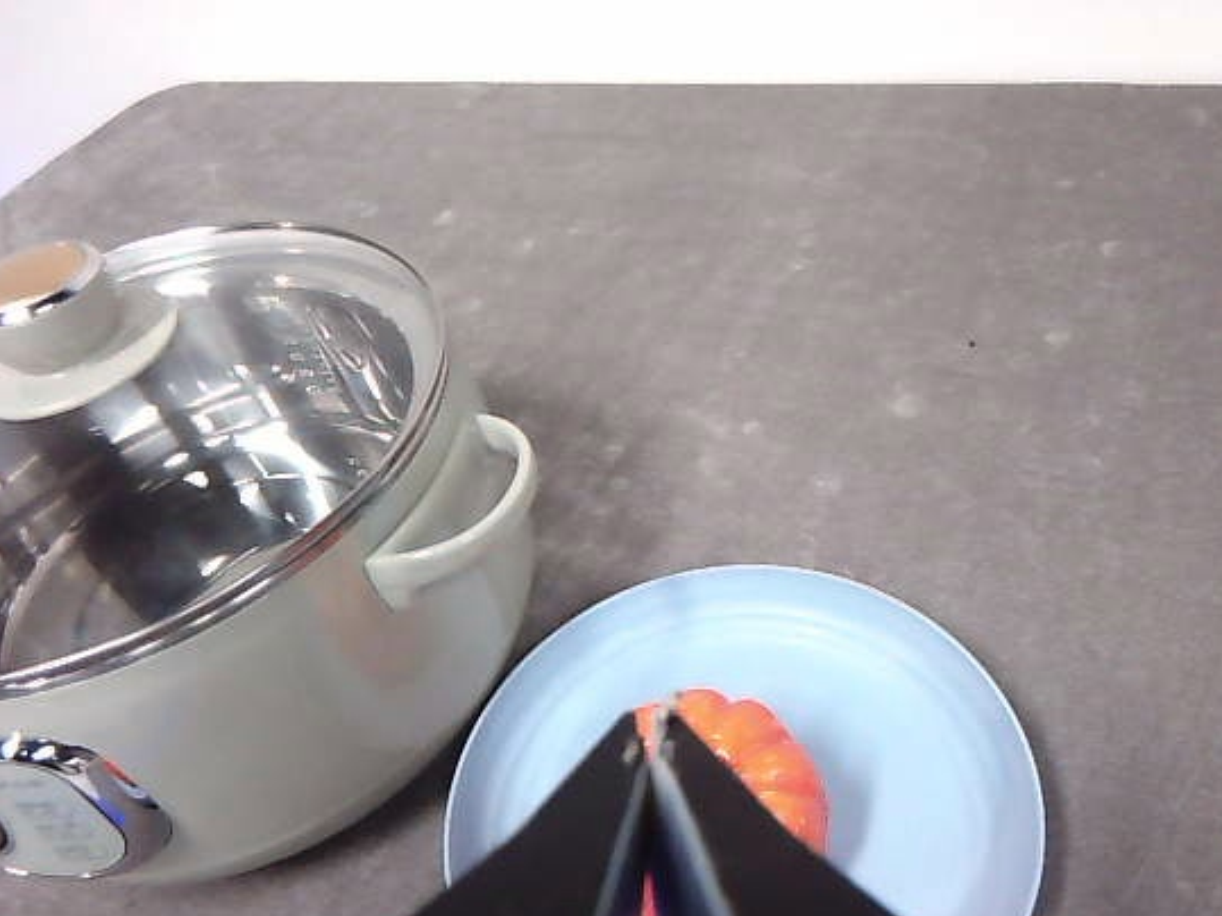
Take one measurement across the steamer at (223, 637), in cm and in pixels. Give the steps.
Physical size ≈ 25.4 cm
Edge pixels: (223, 227), (223, 876)
Apparent size = 876 - 227 = 649 px
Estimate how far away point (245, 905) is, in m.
0.376
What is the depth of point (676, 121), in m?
0.744
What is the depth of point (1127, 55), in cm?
66.5
